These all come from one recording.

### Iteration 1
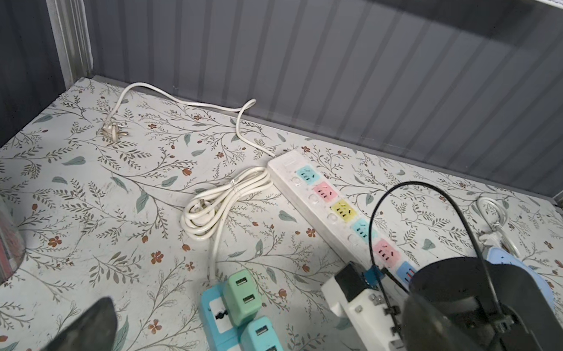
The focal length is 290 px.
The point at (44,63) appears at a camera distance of 0.507 m.

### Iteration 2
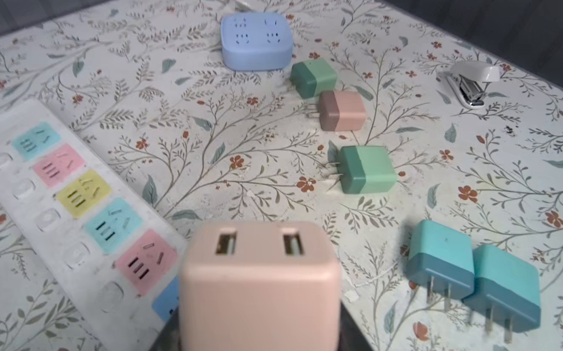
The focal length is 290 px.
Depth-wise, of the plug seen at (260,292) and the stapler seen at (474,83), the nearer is the plug.
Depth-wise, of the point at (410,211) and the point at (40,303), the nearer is the point at (40,303).
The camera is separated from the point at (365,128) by 0.347 m.
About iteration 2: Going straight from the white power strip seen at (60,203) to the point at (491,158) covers 0.431 m.

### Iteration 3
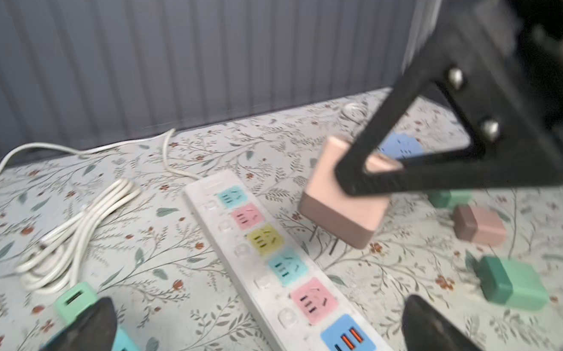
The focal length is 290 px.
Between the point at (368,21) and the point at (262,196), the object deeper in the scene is the point at (368,21).
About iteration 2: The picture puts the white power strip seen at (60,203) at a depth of 0.227 m.
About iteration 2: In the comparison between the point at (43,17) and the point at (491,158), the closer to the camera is the point at (491,158).
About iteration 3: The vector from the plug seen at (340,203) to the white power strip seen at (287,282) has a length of 0.173 m.
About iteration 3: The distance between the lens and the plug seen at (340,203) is 0.152 m.
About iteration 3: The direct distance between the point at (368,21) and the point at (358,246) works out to 0.696 m.
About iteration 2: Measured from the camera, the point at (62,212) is 0.223 m away.
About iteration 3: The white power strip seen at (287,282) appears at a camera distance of 0.300 m.
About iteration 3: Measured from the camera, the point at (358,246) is 0.157 m away.
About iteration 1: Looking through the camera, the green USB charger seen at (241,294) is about 0.305 m away.
